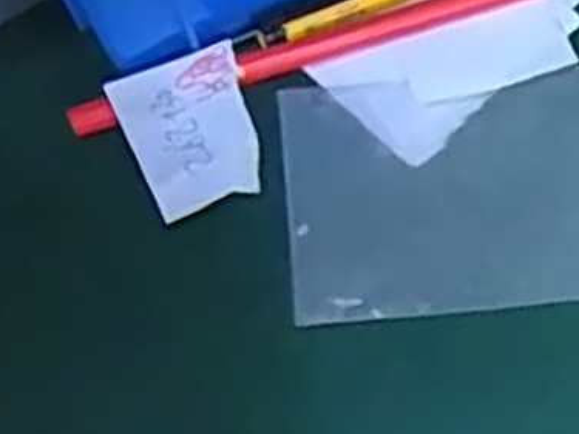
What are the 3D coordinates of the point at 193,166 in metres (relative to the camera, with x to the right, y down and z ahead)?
(-0.028, -0.015, 0.365)

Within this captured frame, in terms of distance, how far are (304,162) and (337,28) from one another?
0.156 feet

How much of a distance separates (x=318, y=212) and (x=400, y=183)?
0.027 meters

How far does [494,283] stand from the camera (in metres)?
0.346

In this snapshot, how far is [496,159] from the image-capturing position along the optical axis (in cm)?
36.4

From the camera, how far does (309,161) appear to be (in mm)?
370

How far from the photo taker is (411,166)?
1.203 feet

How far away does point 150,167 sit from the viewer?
36.6 centimetres

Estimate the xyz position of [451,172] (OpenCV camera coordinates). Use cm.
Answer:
(5.1, -1.4, 36.5)

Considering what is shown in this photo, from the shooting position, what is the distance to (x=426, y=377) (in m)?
0.341

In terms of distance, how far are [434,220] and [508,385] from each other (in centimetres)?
5.7

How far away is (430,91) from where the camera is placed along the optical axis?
37.4 cm

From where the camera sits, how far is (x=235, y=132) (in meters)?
0.369

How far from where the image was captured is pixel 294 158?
0.370 meters

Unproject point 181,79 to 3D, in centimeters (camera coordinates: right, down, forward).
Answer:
(-3.3, -4.3, 38.2)
